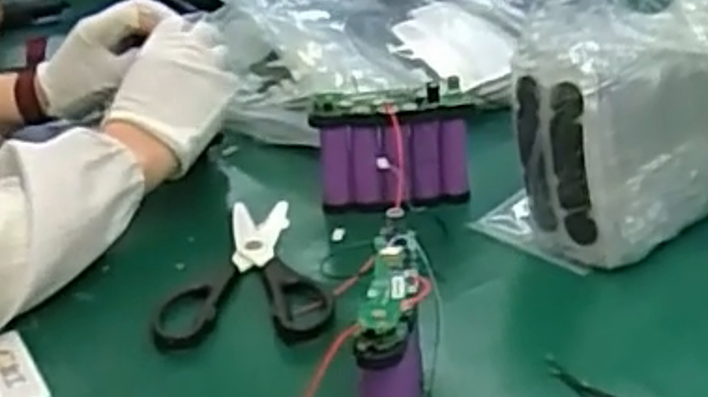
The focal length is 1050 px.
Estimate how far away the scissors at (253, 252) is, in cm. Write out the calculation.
Edges: (151, 317), (334, 317)
True span across the view ≈ 12.2 cm
Span in the image = 334 − 151 = 183 px
Depth = focal length × true span / span in the image = 1050 × 12.2 / 183 = 70.0 cm
